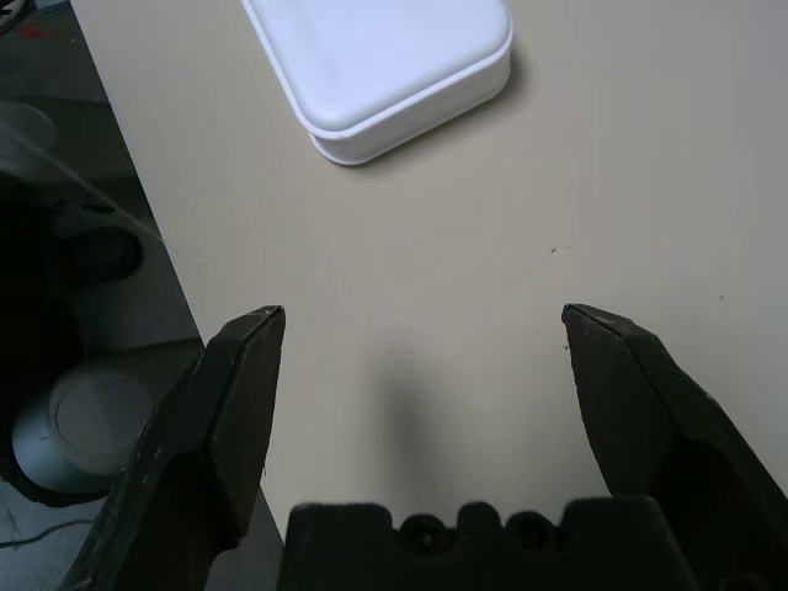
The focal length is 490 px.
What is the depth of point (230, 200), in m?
0.199
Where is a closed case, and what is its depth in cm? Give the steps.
Position in the image: (394, 56)
Edges: (281, 83), (505, 83)
Size in the image = 505 - 281 = 224 px
Real size ≈ 9.0 cm
Distance = focal length · real size / size in the image = 490 · 9.0 / 224 = 19.7 cm
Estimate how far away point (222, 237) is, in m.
0.196
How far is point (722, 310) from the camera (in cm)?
16.4
